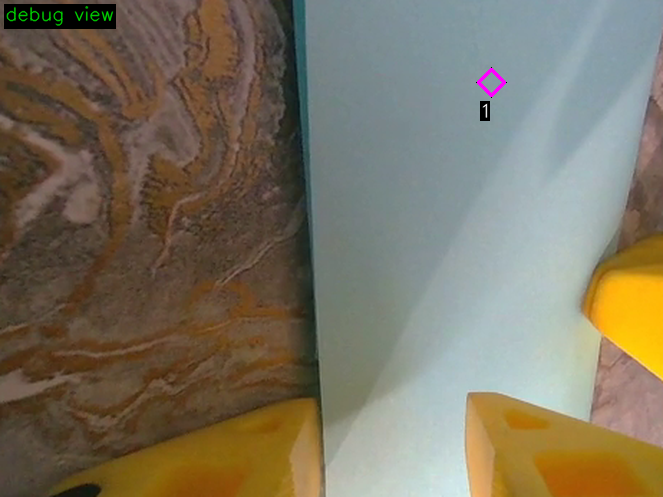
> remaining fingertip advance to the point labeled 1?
0.028 meters.
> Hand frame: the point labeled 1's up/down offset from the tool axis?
0.050 meters up.
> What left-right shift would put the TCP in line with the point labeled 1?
0.017 meters to the right.
